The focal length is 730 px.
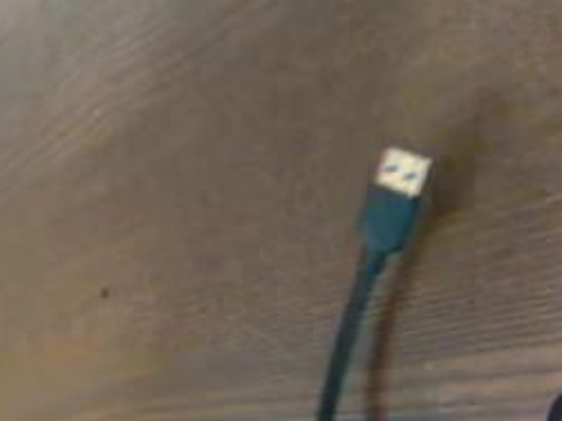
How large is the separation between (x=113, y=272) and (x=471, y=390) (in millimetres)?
179

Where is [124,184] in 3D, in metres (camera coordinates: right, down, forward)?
(-0.075, -0.012, 0.340)

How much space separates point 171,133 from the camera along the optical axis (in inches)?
12.59

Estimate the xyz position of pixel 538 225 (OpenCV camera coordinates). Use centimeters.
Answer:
(7.1, 0.4, 21.4)

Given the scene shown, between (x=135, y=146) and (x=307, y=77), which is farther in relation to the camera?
(x=135, y=146)

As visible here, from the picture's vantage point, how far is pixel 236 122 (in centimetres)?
29.4

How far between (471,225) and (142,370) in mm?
166

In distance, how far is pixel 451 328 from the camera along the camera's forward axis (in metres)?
0.229

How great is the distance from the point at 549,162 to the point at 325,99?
0.271ft

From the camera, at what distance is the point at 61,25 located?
1.266 feet

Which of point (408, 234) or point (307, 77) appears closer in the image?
point (408, 234)

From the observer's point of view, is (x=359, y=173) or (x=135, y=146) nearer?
(x=359, y=173)

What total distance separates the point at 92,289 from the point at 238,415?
10.9 centimetres

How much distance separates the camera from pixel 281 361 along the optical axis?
271 mm

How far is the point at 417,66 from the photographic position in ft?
0.794

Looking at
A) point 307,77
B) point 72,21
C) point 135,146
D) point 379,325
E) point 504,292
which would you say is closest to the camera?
point 504,292

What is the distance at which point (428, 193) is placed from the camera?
0.777ft

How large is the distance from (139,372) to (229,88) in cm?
13.2

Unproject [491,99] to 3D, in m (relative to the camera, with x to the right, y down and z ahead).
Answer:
(0.062, -0.033, 0.226)

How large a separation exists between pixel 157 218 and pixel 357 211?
10.5cm

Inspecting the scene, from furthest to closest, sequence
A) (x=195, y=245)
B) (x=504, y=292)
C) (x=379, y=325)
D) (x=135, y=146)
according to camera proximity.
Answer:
(x=135, y=146), (x=195, y=245), (x=379, y=325), (x=504, y=292)

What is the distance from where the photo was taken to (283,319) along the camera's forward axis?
272 mm

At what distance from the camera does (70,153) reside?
370 millimetres
